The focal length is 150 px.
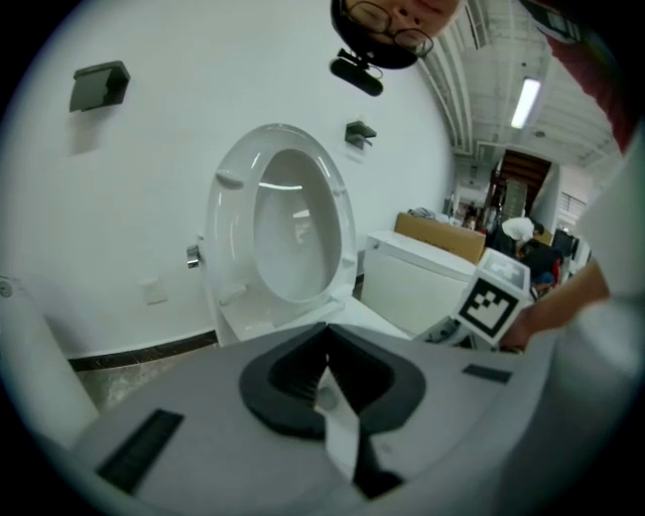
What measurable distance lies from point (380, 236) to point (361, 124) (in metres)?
0.65

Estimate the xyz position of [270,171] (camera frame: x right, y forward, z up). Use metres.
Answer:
(-0.106, 0.273, 0.170)

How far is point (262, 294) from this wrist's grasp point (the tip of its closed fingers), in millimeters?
181

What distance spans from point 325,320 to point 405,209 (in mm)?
1578

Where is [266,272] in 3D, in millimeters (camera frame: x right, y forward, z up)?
(-114, 292, -33)

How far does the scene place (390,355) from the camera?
0.211 ft

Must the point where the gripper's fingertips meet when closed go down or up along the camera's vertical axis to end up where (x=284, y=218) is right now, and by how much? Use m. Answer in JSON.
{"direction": "up", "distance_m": 0.137}

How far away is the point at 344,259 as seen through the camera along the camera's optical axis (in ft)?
1.27

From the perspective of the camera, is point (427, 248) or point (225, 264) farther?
point (427, 248)

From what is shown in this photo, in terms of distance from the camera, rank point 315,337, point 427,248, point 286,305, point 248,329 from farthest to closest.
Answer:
point 427,248 → point 286,305 → point 248,329 → point 315,337

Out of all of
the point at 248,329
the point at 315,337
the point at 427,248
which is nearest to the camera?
the point at 315,337

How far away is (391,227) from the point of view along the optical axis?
1386 mm

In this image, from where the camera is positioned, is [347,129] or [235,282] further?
[347,129]

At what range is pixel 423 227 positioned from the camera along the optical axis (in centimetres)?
122.0

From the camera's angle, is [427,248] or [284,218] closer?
[284,218]

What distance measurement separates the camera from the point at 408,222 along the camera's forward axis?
4.350 feet

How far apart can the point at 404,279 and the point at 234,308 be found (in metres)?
0.81

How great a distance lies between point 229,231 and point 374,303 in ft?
3.16

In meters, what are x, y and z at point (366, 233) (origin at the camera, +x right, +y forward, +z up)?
(0.329, 1.133, 0.175)

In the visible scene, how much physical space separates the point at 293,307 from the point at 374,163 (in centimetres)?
106.4

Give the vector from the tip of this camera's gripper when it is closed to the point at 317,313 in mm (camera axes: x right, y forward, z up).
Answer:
(-21, 232, -83)

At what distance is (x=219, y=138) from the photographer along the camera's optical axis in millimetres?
369

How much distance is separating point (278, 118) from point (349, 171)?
480mm

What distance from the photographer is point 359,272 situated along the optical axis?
1.23m

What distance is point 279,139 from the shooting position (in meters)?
0.24

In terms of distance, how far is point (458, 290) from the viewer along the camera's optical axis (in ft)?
1.88

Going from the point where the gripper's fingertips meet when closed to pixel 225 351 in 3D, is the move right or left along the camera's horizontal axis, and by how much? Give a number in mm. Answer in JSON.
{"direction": "left", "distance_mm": 61}
